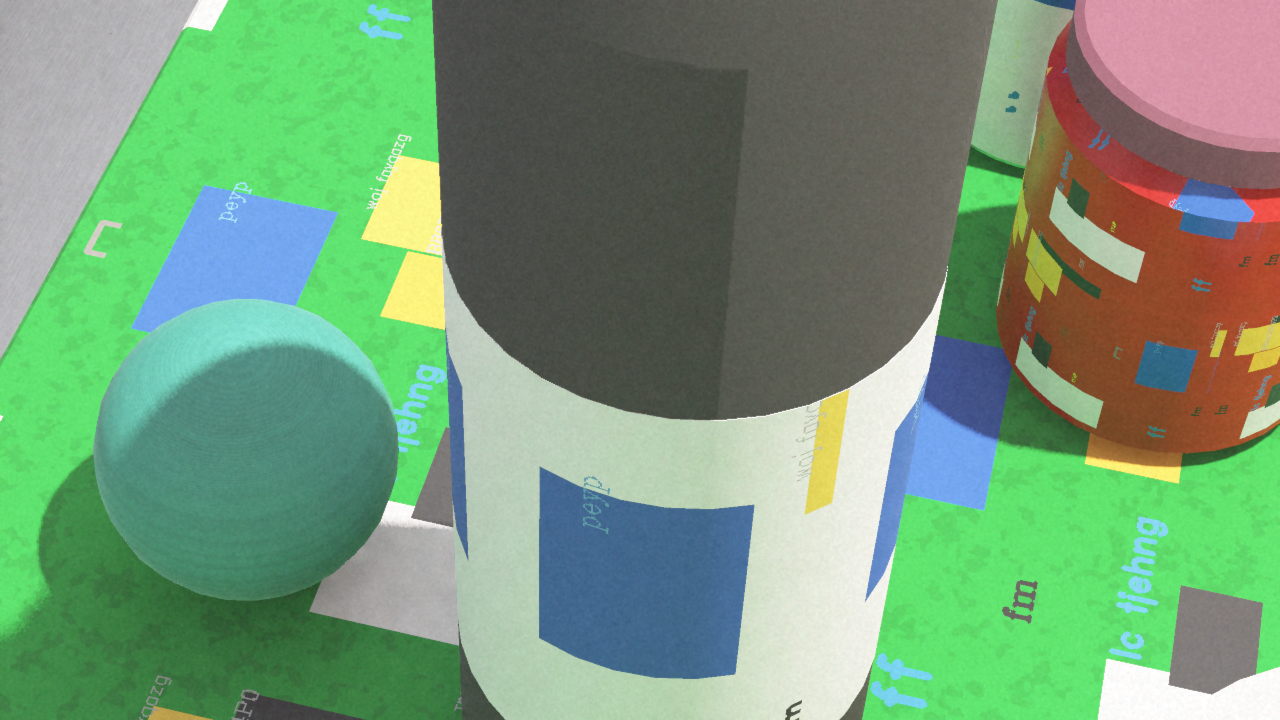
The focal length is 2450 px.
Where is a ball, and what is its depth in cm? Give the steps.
Location: (246, 449)
Opposite edges: (110, 518), (381, 382)
Apparent span = √((381 - 110)² + (518 - 382)²) = 303 px
Actual span ≈ 6.5 cm
Depth = focal length × actual span / apparent span = 2450 × 6.5 / 303 = 52.6 cm
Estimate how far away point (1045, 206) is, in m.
0.562
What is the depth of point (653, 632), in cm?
44.3
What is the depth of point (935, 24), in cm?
34.7
